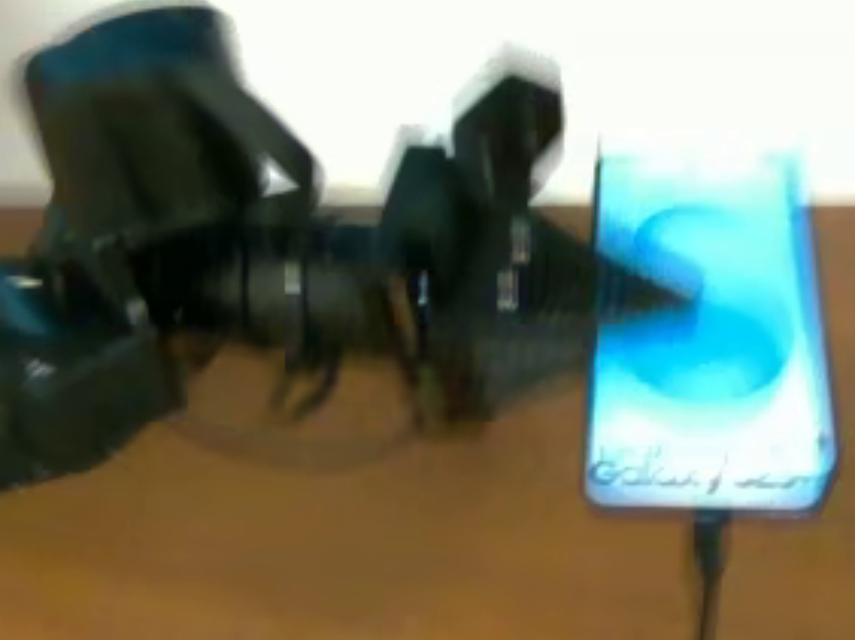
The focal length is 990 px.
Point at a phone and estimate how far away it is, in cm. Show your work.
Pixel: (710, 420)
Endpoints: (598, 333), (823, 333)
Size in pixels = 823 - 598 = 225 px
Physical size ≈ 7.5 cm
Distance from the camera = focal length · physical size / size in pixels = 990 · 7.5 / 225 = 33.0 cm
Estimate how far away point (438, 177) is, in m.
0.347
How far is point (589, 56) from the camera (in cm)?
75.8
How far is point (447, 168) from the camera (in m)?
0.352
